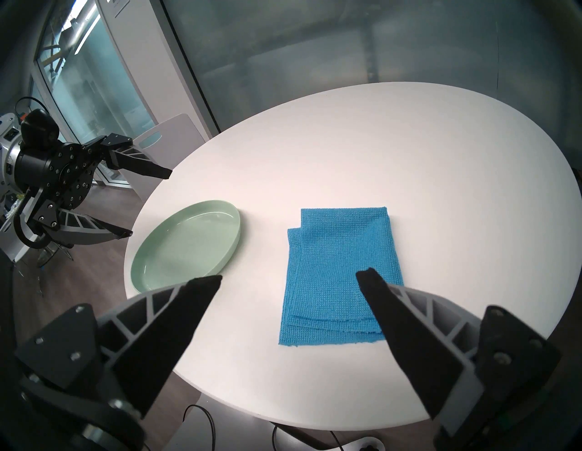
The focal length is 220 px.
Estimate how far point x=176, y=81 lies from point x=176, y=119 in the physical scene. Approximately 10.6 inches.
Point to the napkin, then give the depth in inches. Not visible? Then just say "N/A". x=339, y=280, 8.6 inches
